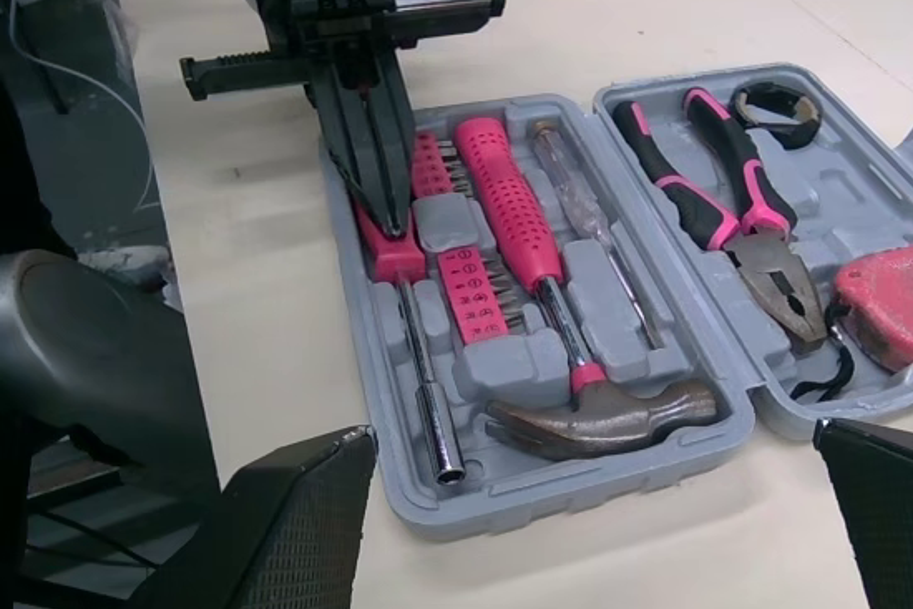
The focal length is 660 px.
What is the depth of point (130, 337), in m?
0.35
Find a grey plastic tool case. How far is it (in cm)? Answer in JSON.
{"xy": [865, 198], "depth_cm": 28.9}
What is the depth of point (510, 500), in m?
0.19
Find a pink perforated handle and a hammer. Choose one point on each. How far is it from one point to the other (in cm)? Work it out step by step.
Pink perforated handle: pixel (528, 251), depth ~ 25.3 cm
Hammer: pixel (606, 420), depth ~ 21.1 cm
Difference across the image ~ 6.8 cm
Depth difference = 25.3 - 21.1 = 4.2 cm
Distance = sqrt(difference across the image**2 + depth difference**2) = sqrt(6.8**2 + 4.2**2) = 8.0 cm
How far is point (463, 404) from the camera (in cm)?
22.0
